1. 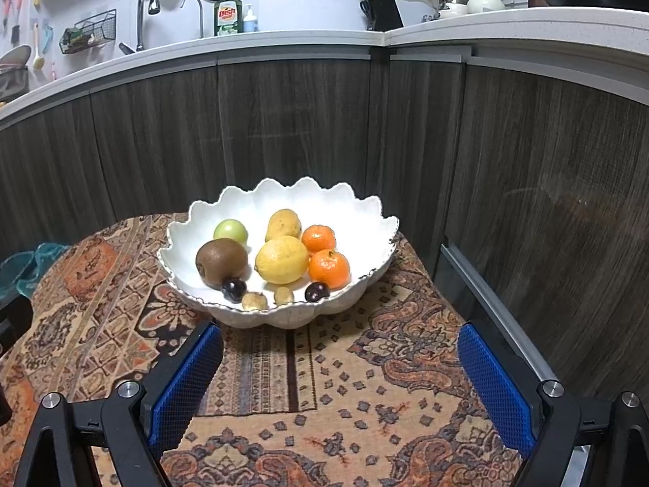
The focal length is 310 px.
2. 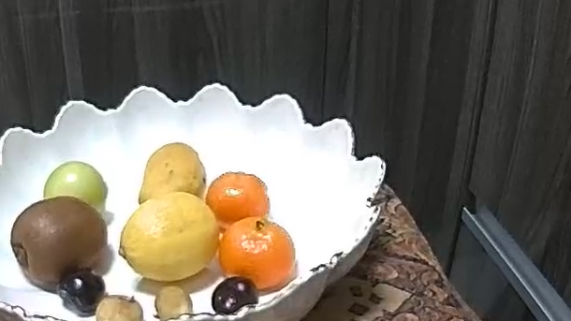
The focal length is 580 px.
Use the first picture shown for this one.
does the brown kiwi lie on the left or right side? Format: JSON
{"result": "left"}
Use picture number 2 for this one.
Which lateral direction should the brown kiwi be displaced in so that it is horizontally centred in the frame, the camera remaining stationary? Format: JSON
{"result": "right"}
